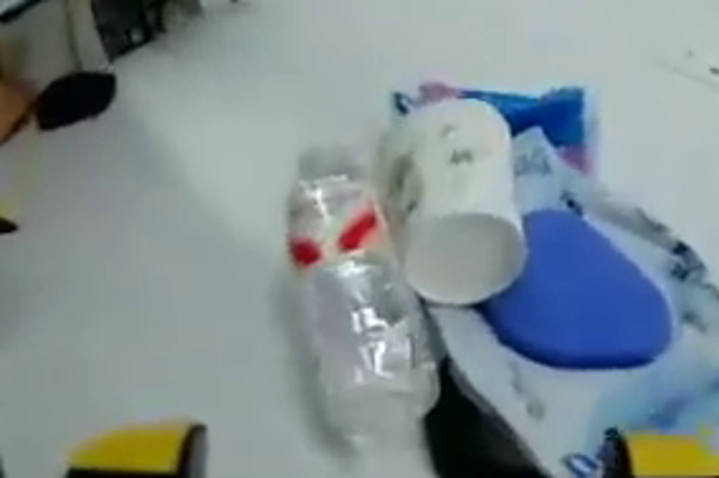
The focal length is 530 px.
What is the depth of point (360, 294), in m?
0.22
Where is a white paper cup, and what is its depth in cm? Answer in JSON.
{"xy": [451, 198], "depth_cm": 21.3}
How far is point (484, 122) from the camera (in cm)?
25.0
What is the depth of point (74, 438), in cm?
22.7
